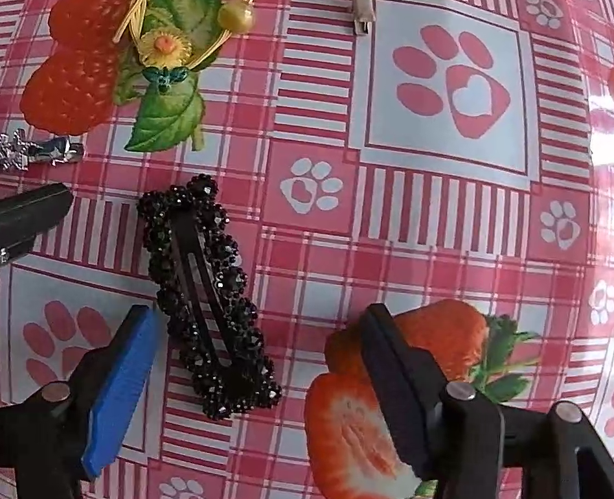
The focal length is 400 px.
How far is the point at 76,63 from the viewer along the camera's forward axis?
0.125m

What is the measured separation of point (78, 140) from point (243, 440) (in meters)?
0.125

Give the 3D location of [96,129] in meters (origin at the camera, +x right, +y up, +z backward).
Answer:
(-0.076, 0.043, -0.126)

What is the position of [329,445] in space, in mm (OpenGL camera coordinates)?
(10, -69, -128)

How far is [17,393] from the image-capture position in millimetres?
126

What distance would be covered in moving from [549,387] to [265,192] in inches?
5.30

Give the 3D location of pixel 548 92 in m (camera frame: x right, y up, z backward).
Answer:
(0.101, 0.060, -0.132)

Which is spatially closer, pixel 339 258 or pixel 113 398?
pixel 113 398

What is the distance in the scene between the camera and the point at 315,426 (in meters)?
0.128

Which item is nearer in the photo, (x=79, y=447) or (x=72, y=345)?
(x=79, y=447)

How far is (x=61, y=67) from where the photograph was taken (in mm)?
125

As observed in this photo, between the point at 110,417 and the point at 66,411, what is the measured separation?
1.1 cm

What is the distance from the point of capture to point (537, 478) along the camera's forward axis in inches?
2.46

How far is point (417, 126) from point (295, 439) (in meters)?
0.115

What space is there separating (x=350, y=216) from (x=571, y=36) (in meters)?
0.136

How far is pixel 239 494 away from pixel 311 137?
132mm

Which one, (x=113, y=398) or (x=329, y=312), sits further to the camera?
(x=329, y=312)

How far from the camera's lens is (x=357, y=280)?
12.9cm

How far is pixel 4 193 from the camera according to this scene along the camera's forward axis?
0.408 ft

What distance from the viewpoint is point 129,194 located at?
127 mm

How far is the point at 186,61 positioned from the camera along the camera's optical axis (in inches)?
4.95
